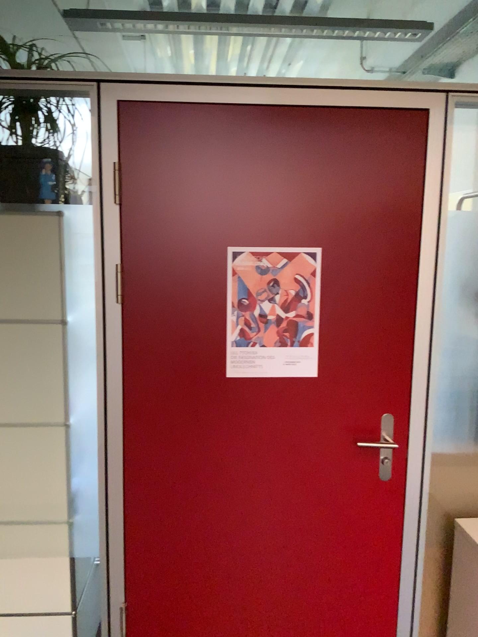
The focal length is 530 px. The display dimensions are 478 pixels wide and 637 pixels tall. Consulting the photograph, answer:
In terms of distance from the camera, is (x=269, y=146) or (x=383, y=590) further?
(x=383, y=590)

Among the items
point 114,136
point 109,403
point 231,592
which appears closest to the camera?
point 114,136

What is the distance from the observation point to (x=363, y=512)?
5.91ft

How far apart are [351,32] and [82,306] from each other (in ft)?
6.28

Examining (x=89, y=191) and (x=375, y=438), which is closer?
(x=89, y=191)

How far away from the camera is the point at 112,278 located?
1.63m

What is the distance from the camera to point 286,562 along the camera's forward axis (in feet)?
5.91

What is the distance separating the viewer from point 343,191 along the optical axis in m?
1.65

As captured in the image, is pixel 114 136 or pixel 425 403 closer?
pixel 114 136

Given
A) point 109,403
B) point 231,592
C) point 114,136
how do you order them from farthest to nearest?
point 231,592 → point 109,403 → point 114,136

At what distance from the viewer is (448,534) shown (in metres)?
1.92

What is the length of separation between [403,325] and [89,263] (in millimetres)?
1022

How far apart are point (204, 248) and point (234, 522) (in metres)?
0.91

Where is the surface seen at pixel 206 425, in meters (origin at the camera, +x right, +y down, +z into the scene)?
(-0.10, 0.37, 1.72)

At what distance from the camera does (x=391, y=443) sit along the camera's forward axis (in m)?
1.78

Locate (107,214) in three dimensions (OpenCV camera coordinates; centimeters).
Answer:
(-40, -30, 161)

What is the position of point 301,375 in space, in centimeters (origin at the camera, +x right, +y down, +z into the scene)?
(21, 21, 172)

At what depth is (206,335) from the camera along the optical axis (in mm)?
1683

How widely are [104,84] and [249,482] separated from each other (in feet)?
4.35

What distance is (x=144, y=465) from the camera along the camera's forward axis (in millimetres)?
1721

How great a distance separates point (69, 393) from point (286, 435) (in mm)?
737

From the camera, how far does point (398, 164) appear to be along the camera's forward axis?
1.66 meters

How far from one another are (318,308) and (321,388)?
26 centimetres
